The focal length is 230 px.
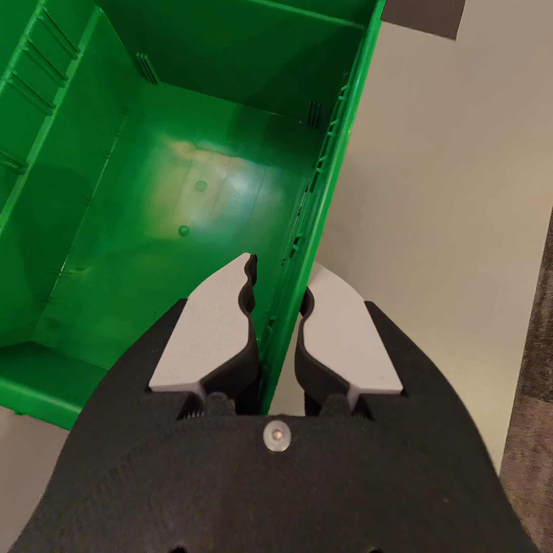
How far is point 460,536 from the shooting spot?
0.124ft

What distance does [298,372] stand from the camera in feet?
0.246

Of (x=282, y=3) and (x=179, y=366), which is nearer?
(x=179, y=366)

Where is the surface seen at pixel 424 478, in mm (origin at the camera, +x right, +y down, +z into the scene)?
(28, 38, 44)

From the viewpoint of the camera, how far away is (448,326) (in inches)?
7.61

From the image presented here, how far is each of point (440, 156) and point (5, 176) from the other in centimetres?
33.5

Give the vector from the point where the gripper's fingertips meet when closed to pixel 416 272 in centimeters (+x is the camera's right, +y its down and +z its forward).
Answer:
(12.0, 0.6, 5.6)

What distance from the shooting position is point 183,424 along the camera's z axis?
0.166ft

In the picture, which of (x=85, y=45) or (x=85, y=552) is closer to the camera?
(x=85, y=552)

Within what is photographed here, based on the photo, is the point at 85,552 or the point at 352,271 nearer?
the point at 85,552

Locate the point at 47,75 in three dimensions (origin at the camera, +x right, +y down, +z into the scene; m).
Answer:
(-0.156, -0.137, 0.158)

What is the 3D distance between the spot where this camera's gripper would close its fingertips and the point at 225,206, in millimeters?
91

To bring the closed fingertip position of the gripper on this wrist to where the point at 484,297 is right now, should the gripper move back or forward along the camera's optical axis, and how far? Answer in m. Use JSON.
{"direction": "forward", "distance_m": 0.052}

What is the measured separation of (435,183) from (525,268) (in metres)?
0.103

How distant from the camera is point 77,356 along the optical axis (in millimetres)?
190

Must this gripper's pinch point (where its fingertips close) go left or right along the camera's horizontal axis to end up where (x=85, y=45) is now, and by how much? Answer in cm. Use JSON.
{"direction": "left", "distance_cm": 14.1}

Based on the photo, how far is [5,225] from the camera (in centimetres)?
15.7

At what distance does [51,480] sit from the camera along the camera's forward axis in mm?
46

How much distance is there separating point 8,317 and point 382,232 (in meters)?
0.303

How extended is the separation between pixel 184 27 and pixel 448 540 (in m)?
0.276

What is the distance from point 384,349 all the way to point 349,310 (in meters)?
0.019

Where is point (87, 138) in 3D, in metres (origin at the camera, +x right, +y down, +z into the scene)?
(-0.154, -0.113, 0.190)

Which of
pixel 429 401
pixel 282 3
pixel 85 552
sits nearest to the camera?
pixel 85 552

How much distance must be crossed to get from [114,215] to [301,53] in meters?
0.194

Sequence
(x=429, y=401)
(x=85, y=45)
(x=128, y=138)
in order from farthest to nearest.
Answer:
(x=128, y=138), (x=85, y=45), (x=429, y=401)

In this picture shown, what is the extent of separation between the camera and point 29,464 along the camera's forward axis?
18.7cm

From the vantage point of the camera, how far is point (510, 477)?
2.624 ft
